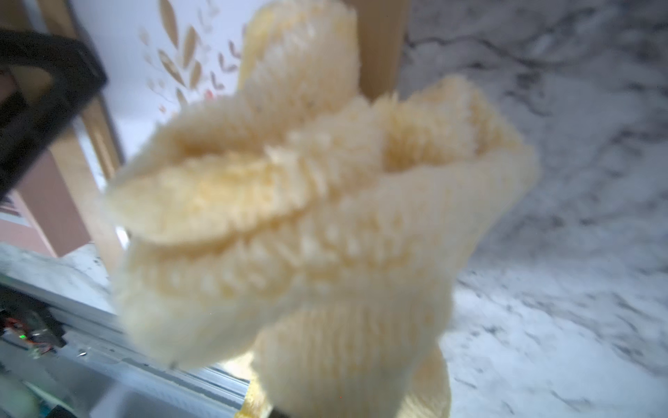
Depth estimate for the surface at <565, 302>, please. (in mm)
Approximately 93 millimeters.
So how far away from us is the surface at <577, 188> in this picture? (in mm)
Approximately 75 millimeters.
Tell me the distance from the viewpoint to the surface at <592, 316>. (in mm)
Approximately 93 millimeters.
